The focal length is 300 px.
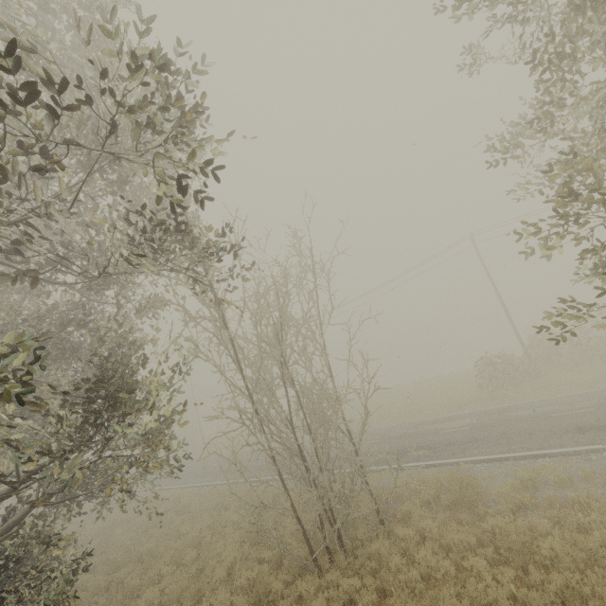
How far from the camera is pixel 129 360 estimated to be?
664cm

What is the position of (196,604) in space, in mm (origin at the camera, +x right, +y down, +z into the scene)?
(-3054, 8647, 8688)

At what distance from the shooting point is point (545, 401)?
1573cm

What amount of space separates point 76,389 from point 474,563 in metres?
8.91

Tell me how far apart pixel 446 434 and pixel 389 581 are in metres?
9.92

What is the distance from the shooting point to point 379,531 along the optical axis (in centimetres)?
917

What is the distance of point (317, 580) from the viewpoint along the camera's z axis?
7.60 m

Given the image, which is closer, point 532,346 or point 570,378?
point 570,378

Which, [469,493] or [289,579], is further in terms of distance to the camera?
[469,493]

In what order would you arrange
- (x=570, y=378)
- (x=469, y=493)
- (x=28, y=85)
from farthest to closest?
(x=570, y=378) > (x=469, y=493) > (x=28, y=85)

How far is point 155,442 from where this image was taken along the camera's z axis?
6238 mm

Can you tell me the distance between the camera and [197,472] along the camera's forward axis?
84.7 ft

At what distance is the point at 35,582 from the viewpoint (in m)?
8.35

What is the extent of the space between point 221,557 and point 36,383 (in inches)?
339

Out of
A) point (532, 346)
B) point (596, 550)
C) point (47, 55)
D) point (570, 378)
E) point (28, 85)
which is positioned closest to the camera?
point (28, 85)

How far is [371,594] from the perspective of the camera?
23.0 ft

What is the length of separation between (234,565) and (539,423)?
1325 centimetres

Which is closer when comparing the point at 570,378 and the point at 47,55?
the point at 47,55

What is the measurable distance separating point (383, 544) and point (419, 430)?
1001 cm

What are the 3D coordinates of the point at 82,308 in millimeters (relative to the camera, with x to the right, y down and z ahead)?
(-5795, 137, 7977)

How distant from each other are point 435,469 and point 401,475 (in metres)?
1.49

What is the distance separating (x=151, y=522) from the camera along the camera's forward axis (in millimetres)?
16078
